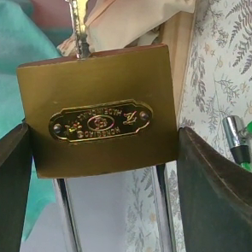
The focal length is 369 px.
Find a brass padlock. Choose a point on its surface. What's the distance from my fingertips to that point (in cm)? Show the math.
Where the fingertips would meet: pixel (106, 132), depth: about 14.9 cm
Brass padlock: pixel (100, 108), depth: about 13.4 cm
Forward = object depth - fingertip depth = 13.4 - 14.9 = -1.5 cm
Right of the fingertips: about -0.2 cm
Down from the fingertips: about -1.0 cm
Straight-line distance = sqrt(forward^2 + right^2 + down^2) = sqrt((-1.5)^2 + (-0.2)^2 + (-1.0)^2) = 1.8 cm
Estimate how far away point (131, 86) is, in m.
0.134
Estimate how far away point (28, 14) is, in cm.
74.0
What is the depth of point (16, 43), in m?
0.674
